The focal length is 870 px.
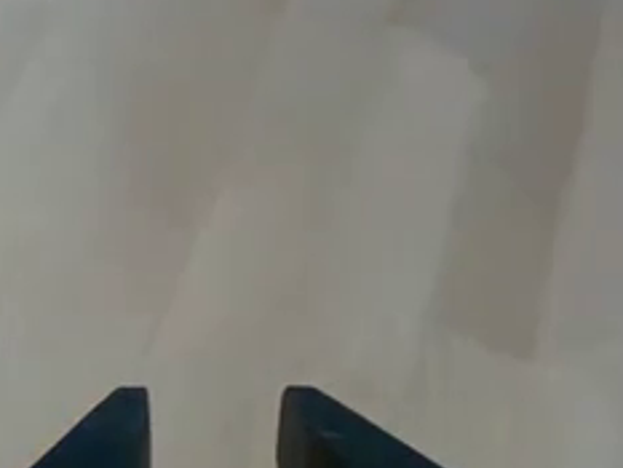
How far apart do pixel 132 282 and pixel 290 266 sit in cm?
6.4

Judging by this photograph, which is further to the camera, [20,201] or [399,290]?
[399,290]

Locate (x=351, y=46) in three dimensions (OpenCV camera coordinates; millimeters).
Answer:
(16, -83, 402)

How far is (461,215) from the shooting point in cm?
38.3

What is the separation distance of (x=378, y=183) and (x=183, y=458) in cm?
14.4

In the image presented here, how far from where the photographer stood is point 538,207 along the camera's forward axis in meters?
0.396

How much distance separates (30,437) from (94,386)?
0.098 feet

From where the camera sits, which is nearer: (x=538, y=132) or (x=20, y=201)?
(x=20, y=201)

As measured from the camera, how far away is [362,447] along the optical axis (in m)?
0.090

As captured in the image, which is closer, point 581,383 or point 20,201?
point 20,201

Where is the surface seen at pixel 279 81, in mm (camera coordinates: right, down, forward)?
(-15, -65, 383)

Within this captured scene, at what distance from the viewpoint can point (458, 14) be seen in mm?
426

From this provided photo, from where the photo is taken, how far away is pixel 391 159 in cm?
38.4

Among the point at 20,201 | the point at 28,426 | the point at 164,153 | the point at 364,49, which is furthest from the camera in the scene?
the point at 364,49

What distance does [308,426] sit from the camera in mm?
98

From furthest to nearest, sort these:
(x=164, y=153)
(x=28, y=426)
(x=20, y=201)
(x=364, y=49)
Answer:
(x=364, y=49), (x=164, y=153), (x=20, y=201), (x=28, y=426)

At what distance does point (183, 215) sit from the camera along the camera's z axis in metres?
0.345

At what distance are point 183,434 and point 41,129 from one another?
0.444ft

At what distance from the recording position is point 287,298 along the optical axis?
0.344 m

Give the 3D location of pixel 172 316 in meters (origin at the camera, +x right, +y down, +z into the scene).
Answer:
(-0.053, 0.032, 0.327)

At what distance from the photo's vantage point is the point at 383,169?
1.249 ft

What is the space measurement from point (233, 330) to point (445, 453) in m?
0.092

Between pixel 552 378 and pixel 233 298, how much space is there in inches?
5.14
